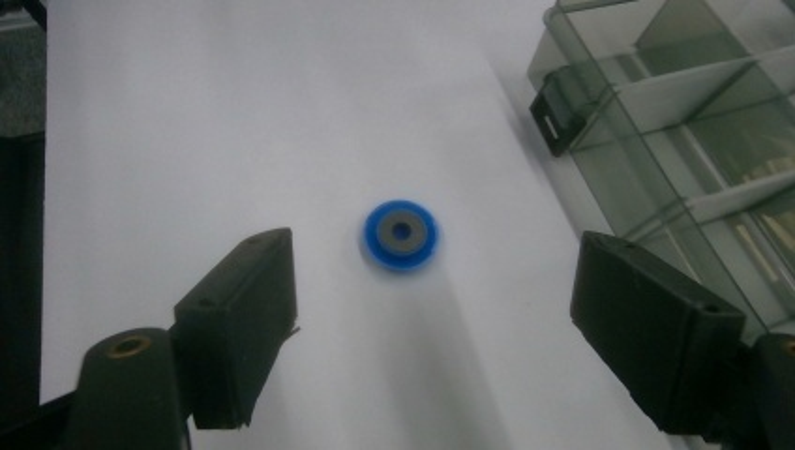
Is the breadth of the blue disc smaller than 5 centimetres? yes
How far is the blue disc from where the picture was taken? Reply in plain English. The blue disc sits about 16.0 centimetres away.
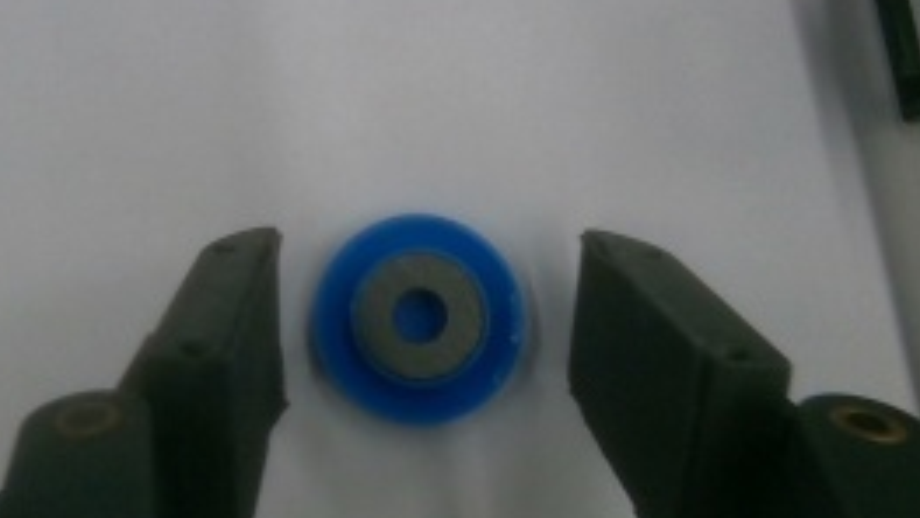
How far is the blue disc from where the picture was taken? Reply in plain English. The blue disc sits about 11.0 centimetres away.
